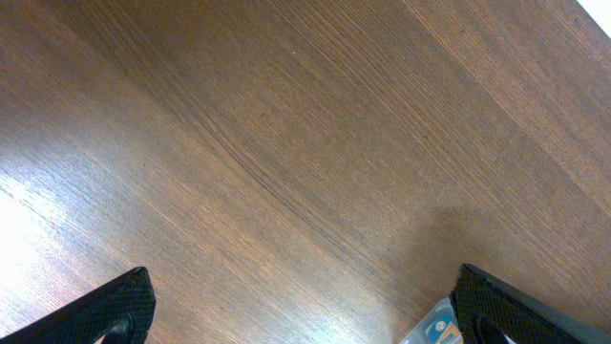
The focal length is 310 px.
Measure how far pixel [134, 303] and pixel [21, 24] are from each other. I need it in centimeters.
42.4 cm

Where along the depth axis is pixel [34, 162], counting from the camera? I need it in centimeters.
36.0 cm

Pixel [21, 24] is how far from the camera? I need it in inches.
13.5 in

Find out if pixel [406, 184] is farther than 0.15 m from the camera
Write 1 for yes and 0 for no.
1

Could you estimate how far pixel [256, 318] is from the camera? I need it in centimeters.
39.6 cm

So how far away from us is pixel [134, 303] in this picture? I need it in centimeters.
8.4 cm

